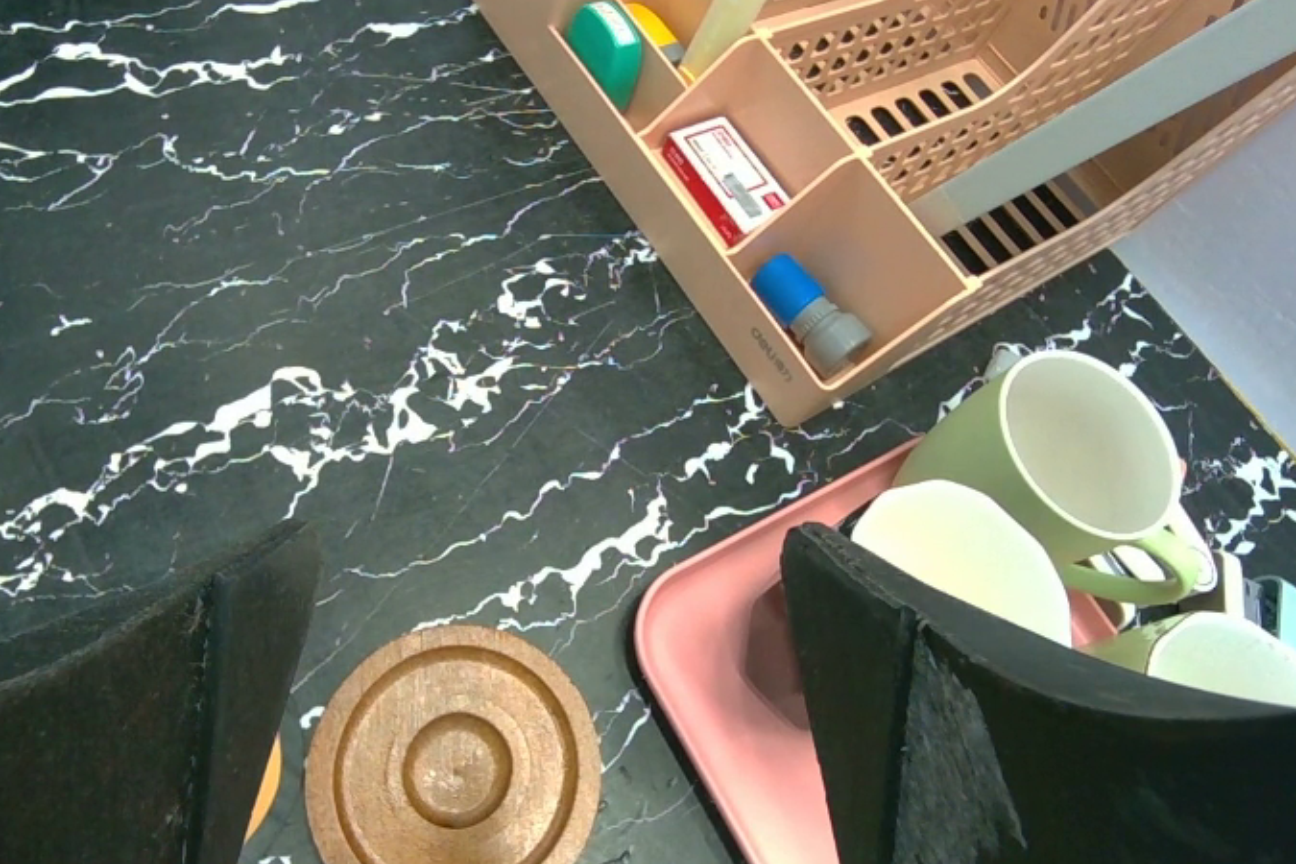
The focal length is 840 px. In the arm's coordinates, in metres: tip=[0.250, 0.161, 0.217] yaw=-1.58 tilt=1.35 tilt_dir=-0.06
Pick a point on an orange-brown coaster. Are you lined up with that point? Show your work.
Orange-brown coaster: pixel (454, 744)
Going straight down, the gripper lands at: (452, 714)
Offset right in the image ≈ 0.002 m
Offset up in the image ≈ -0.010 m
Image right, in the arm's axes = (cos(yaw), sin(yaw)) = (cos(-1.58), sin(-1.58)) = (-0.009, -1.000)
Image up, in the arm's axes = (-sin(yaw), cos(yaw)) = (1.000, -0.009)
Move = offset right × image right + offset up × image up = 0.002 × (-0.009, -1.000) + (-0.010) × (1.000, -0.009) = (-0.010, -0.002) m
Goal = tip + move = (0.250, 0.161) + (-0.010, -0.002) = (0.240, 0.159) m
Distance to move = √((-0.010)² + (-0.002)²) = 0.010 m
Lined up (within 0.02 m)? 0.010 < 0.02, so yes
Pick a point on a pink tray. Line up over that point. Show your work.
Pink tray: pixel (709, 632)
Going straight down, the gripper lands at: (452, 714)
Offset right in the image ≈ 0.109 m
Offset up in the image ≈ 0.038 m
Image right, in the arm's axes = (cos(yaw), sin(yaw)) = (cos(-1.58), sin(-1.58)) = (-0.009, -1.000)
Image up, in the arm's axes = (-sin(yaw), cos(yaw)) = (1.000, -0.009)
Move = offset right × image right + offset up × image up = 0.109 × (-0.009, -1.000) + 0.038 × (1.000, -0.009) = (0.037, -0.109) m
Goal = tip + move = (0.250, 0.161) + (0.037, -0.109) = (0.287, 0.052) m
Distance to move = √(0.037² + (-0.109)²) = 0.115 m
Lined up before the move (within 0.02 m)? 0.115 ≥ 0.02, so no
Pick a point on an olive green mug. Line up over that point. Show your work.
Olive green mug: pixel (1053, 442)
Going straight down, the gripper lands at: (452, 714)
Offset right in the image ≈ 0.239 m
Offset up in the image ≈ 0.104 m
Image right, in the arm's axes = (cos(yaw), sin(yaw)) = (cos(-1.58), sin(-1.58)) = (-0.009, -1.000)
Image up, in the arm's axes = (-sin(yaw), cos(yaw)) = (1.000, -0.009)
Move = offset right × image right + offset up × image up = 0.239 × (-0.009, -1.000) + 0.104 × (1.000, -0.009) = (0.102, -0.240) m
Goal = tip + move = (0.250, 0.161) + (0.102, -0.240) = (0.352, -0.079) m
Distance to move = √(0.102² + (-0.240)²) = 0.261 m
Lined up before the move (within 0.02 m)? 0.261 ≥ 0.02, so no
